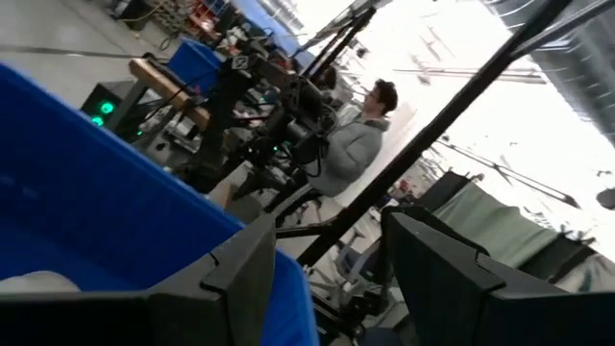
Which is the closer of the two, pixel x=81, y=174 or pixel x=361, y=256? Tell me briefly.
pixel x=81, y=174
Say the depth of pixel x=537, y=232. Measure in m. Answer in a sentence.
That's 2.15 m.
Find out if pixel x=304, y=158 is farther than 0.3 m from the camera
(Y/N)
Y
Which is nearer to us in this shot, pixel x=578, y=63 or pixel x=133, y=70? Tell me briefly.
Going with pixel x=133, y=70.
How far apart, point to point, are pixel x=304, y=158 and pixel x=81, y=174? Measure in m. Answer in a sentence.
I get 0.38 m.
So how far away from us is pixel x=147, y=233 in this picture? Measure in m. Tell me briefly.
Around 0.51 m.
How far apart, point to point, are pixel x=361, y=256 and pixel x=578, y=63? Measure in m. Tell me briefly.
2.04 m
